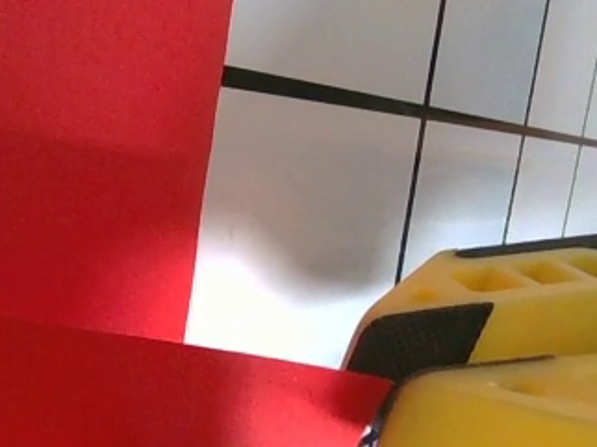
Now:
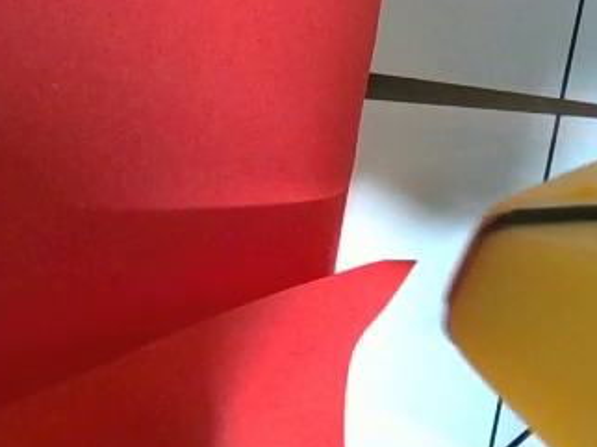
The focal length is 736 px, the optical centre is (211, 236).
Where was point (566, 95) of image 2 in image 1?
[431, 102]
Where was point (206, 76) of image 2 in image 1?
[78, 60]
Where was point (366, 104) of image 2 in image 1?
[226, 94]
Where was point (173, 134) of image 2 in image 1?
[51, 102]
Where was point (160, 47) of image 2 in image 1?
[38, 34]
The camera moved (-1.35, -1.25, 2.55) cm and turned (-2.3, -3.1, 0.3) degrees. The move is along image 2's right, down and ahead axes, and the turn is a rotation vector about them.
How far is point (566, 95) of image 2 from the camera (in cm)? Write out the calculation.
Match in image 1: (431, 102)
Lens distortion: small
Without the rotation = (431, 102) rotated by (2.3, 3.1, -0.3) degrees = (476, 67)
Disparity in x = 476 - 566 = -90 px
Pixels from centre = 476 - 211 = 265 px
Depth = (focal length × move right - pixels from centre × move ahead) / disparity = (736 × (-1.35) - 265 × 2.55) / (-90) = (-993.6 - 675.75) / (-90) = -1669.35 / (-90) = 18.5 cm
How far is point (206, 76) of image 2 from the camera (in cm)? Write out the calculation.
Match in image 1: (78, 60)
Lens distortion: small
Without the rotation = (78, 60) rotated by (2.3, 3.1, -0.3) degrees = (117, 31)
Disparity in x = 117 - 206 = -89 px
Pixels from centre = 117 - 211 = -94 px
Depth = (focal length × move right - pixels from centre × move ahead) / disparity = (736 × (-1.35) - (-94) × 2.55) / (-89) = (-993.6 - (-239.7)) / (-89) = -753.9 / (-89) = 8.5 cm
